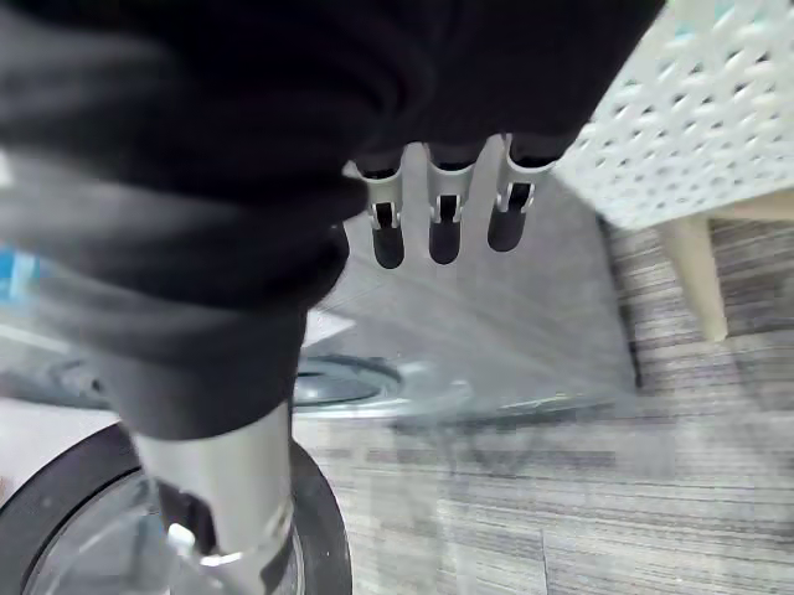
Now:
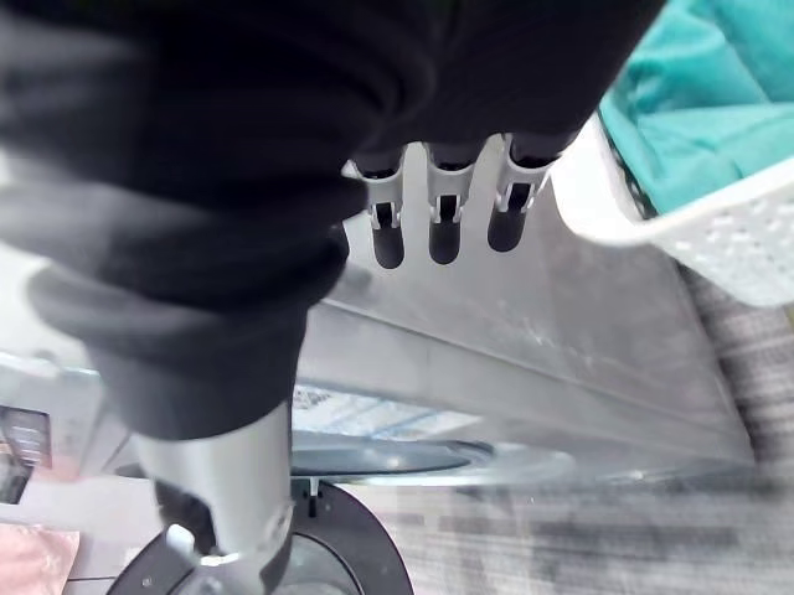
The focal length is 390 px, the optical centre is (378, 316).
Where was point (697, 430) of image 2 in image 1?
[592, 364]
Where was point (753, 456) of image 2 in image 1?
[637, 391]
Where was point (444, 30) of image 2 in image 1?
on the gripper
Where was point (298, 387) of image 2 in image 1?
hidden
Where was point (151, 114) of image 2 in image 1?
on the gripper
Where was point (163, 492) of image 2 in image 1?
on the gripper
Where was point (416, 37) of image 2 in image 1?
on the gripper
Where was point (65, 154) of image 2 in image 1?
on the gripper
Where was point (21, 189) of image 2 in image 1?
on the gripper
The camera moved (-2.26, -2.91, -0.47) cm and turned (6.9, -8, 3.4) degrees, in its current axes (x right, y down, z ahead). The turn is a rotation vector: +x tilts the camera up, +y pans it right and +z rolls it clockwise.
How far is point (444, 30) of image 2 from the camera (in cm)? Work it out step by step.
In image 1: it moves with the camera, so can't triangulate
Depth by eye ≈ 5.7 cm
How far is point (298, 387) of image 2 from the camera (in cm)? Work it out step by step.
In image 1: hidden, so can't triangulate
Depth by eye ≈ 20.7 cm
